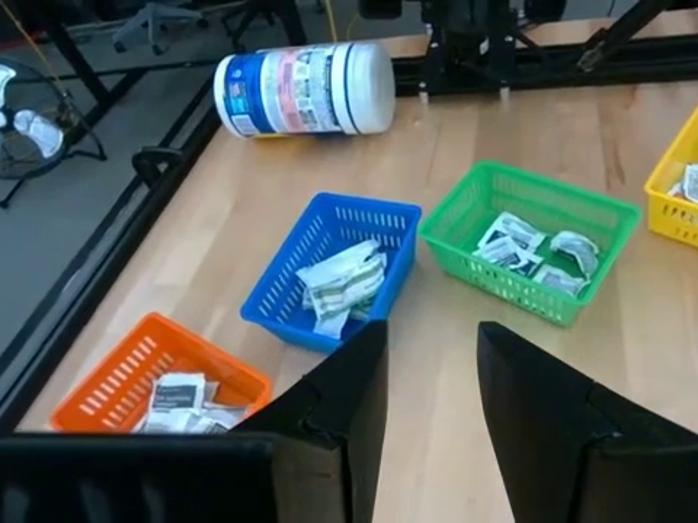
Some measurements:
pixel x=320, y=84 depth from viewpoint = 55.3 centimeters.
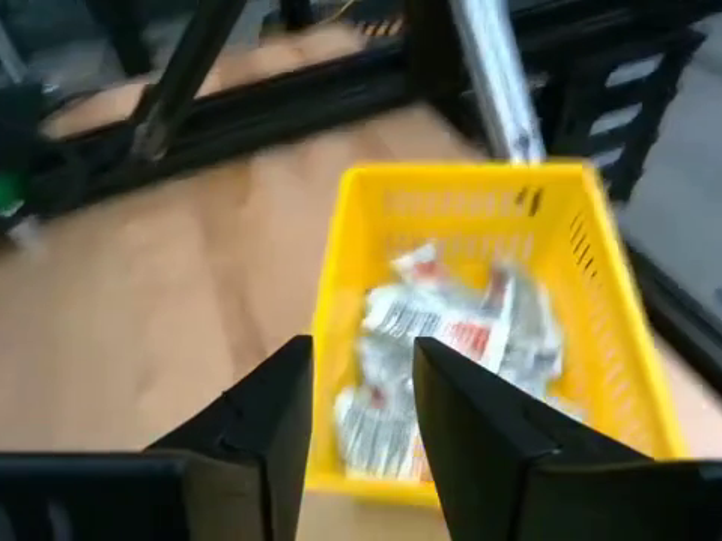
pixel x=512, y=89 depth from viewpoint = 30.4 centimeters.
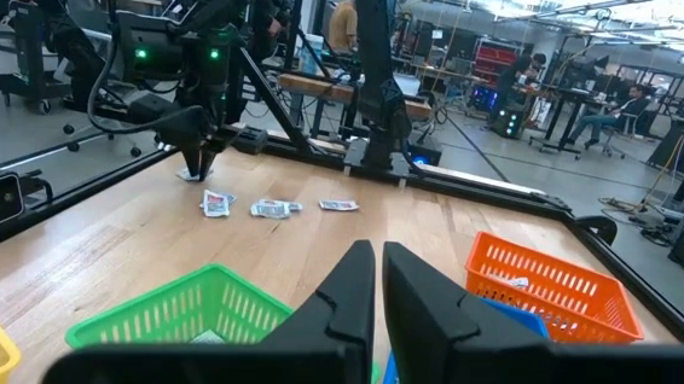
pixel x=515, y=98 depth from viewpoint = 407.8 centimeters.
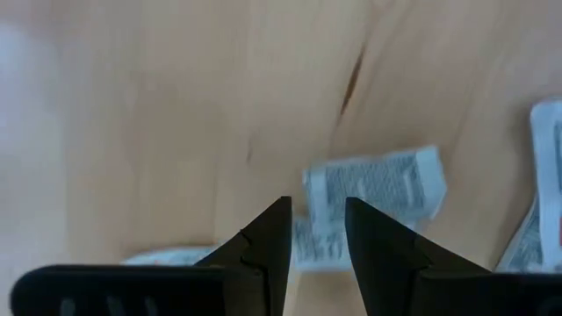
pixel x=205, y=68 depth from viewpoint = 12.2 centimeters.
